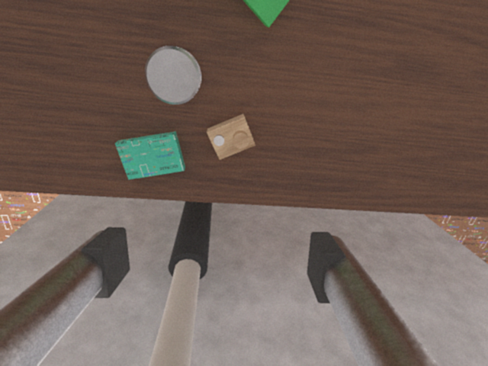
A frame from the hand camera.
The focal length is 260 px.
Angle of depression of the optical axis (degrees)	64
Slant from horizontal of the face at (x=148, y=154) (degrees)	0
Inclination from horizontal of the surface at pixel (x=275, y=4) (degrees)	19
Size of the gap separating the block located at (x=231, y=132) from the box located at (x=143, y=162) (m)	0.06
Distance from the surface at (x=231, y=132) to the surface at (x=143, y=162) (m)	0.17
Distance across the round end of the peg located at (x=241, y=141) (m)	0.03
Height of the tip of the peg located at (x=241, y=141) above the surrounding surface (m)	0.02
